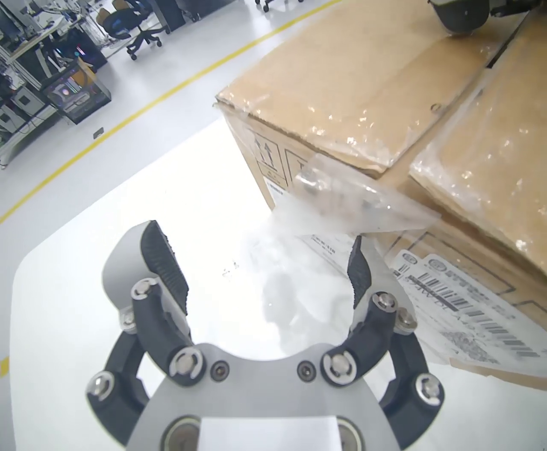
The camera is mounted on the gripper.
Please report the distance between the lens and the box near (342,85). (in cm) approx. 11.0 cm
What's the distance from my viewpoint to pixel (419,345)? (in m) approx. 0.075 m
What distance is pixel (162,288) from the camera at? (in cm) approx. 7.9 cm
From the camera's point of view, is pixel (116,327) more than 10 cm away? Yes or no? yes
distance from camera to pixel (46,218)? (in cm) approx. 142.0 cm
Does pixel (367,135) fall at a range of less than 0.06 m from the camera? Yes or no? no
